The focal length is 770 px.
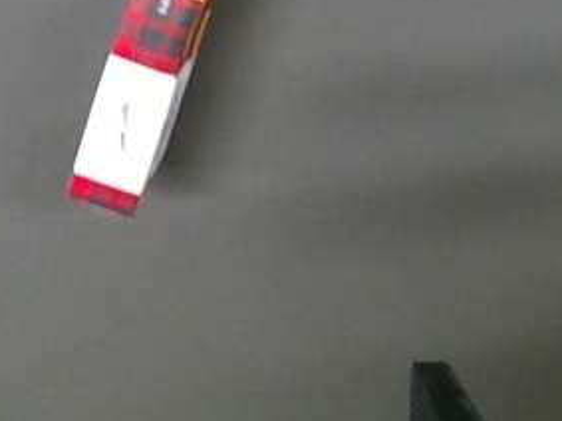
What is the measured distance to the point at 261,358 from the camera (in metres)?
0.594

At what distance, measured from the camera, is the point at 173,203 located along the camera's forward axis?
1.799 feet

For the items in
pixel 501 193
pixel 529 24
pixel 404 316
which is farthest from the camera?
pixel 404 316

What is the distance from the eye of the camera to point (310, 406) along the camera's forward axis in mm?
609

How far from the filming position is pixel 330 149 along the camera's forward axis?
53.3 centimetres

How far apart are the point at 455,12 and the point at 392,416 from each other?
30.7 centimetres

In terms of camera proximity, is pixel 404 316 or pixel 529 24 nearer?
pixel 529 24

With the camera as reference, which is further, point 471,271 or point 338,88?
point 471,271

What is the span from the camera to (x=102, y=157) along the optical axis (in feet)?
1.411

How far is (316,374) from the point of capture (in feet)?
1.964

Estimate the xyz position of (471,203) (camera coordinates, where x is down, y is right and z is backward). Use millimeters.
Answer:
(-6, 132, -546)

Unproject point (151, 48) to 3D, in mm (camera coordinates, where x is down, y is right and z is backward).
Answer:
(-87, -70, -405)

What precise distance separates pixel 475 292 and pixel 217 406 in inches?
8.39

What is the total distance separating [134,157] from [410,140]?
0.651 feet

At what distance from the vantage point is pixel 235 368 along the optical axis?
597mm

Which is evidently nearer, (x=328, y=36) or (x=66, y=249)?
(x=328, y=36)

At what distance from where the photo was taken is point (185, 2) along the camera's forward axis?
1.301ft

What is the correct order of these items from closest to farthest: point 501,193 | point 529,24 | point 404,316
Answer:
point 529,24, point 501,193, point 404,316

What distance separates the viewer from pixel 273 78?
0.514 m

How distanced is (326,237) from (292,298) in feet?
0.179

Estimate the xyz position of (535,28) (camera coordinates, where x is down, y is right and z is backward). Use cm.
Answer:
(-11.9, 16.5, -50.0)

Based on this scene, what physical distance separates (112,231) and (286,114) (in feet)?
0.503

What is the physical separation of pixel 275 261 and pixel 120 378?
0.509ft
